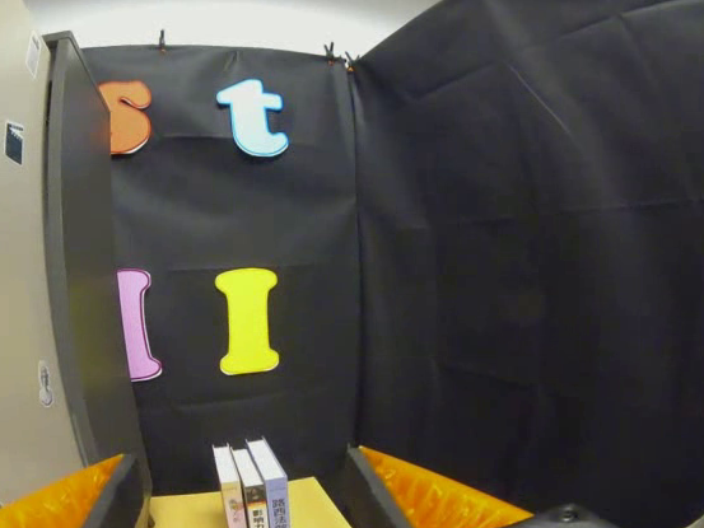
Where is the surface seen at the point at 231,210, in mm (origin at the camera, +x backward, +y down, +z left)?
(-948, -148, 287)

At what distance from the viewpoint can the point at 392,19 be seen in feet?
4.342

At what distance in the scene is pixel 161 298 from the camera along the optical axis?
0.865m

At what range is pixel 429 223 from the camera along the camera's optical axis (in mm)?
891

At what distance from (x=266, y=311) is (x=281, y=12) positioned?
3.565ft

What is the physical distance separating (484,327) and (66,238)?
71.1cm

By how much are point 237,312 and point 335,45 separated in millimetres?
1000

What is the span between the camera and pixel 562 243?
2.030 feet

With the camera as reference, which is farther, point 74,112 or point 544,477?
point 544,477

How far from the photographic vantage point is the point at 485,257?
763 millimetres

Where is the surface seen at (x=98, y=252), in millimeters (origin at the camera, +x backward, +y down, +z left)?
(-473, -20, 336)

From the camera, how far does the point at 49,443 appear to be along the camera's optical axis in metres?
0.243

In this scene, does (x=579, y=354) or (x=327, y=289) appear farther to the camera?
(x=327, y=289)

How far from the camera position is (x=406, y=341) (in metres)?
0.949

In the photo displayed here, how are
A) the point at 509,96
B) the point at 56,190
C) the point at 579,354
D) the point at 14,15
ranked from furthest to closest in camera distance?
the point at 509,96, the point at 579,354, the point at 56,190, the point at 14,15

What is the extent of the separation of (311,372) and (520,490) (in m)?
0.626

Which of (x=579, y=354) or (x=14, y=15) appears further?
(x=579, y=354)

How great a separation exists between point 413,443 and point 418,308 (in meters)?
0.367

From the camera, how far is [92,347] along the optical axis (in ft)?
1.277

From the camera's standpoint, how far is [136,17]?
90.1cm

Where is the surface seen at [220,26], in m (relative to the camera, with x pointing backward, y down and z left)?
(-1.015, -0.835, 0.339)

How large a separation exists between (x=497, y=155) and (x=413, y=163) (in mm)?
243

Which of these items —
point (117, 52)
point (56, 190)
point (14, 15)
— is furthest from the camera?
point (117, 52)
